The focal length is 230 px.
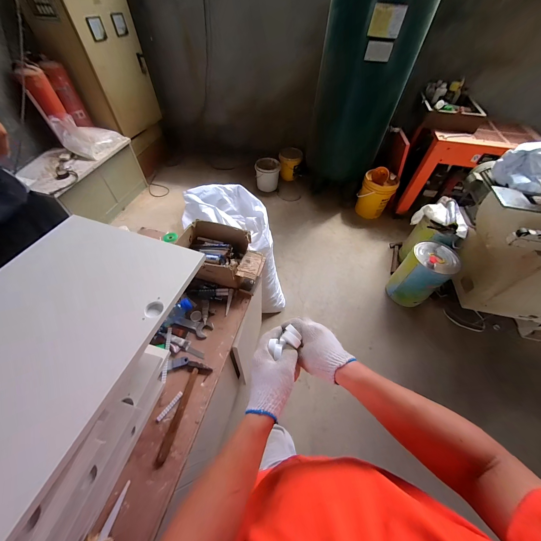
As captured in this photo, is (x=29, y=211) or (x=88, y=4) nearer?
(x=29, y=211)

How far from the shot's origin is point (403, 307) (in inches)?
67.59

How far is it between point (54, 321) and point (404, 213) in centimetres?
266.1

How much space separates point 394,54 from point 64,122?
8.086 ft

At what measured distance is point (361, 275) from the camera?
189.1 centimetres

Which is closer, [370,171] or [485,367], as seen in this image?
[485,367]

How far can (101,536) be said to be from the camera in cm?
47.5

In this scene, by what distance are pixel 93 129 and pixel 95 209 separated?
2.064ft

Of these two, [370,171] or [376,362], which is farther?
[370,171]

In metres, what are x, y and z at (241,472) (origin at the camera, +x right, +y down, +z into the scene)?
(-0.043, 0.293, 0.333)

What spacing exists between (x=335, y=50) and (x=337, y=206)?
124.2 cm

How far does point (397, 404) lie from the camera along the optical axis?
0.356 metres

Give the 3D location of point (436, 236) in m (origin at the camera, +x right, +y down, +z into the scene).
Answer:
(1.167, -0.238, 1.611)

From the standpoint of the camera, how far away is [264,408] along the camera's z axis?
1.193 feet

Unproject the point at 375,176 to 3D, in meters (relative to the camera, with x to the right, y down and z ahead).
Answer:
(0.957, -0.858, 2.100)

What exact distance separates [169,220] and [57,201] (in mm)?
749

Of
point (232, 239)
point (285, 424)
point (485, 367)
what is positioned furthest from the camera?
point (485, 367)

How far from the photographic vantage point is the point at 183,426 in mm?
611

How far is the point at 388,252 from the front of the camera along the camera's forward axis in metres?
2.036

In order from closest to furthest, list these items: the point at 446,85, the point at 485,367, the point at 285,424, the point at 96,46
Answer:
the point at 285,424 < the point at 485,367 < the point at 96,46 < the point at 446,85

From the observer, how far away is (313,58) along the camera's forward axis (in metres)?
2.015

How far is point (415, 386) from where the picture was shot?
5.089ft

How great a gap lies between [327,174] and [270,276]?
156.0 centimetres
